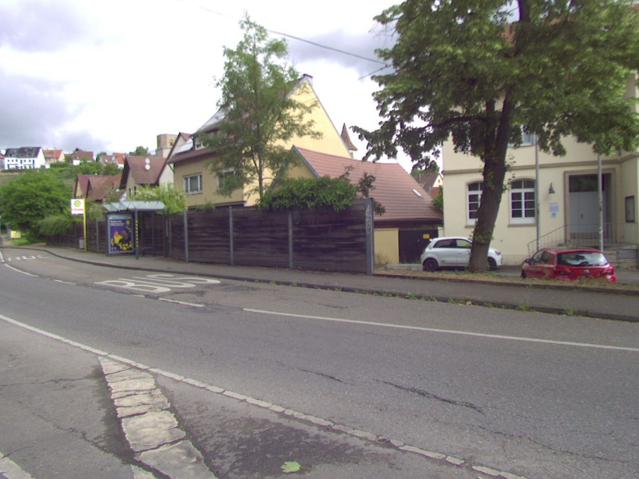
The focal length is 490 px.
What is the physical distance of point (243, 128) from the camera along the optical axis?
16.8 m

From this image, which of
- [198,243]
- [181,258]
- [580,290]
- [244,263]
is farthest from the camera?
[181,258]

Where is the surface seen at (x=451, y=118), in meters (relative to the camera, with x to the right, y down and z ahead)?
(4.04, -3.64, 15.33)

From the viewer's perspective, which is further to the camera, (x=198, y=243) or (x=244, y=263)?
(x=198, y=243)

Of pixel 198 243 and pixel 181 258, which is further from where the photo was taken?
pixel 181 258

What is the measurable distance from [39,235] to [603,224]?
48.1 metres

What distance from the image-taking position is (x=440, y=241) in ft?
76.0

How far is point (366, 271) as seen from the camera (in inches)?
532

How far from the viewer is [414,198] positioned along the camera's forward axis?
36.1 m

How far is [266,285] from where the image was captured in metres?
12.9

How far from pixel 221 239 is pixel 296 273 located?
175 inches

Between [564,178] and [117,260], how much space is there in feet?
71.0

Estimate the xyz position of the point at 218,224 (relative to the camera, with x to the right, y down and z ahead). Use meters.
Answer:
(-3.79, -0.53, 17.93)

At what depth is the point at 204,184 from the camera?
116ft

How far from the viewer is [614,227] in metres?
22.9

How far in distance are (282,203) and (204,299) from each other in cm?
507

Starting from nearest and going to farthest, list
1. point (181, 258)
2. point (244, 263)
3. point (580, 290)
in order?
point (580, 290) < point (244, 263) < point (181, 258)

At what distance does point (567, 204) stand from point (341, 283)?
16.0 m

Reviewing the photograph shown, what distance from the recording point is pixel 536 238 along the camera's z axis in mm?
24103

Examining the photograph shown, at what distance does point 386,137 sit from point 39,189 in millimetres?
42588

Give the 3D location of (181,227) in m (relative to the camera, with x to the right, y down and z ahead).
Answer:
(-5.84, -0.49, 20.17)

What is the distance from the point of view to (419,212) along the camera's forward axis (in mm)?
34080
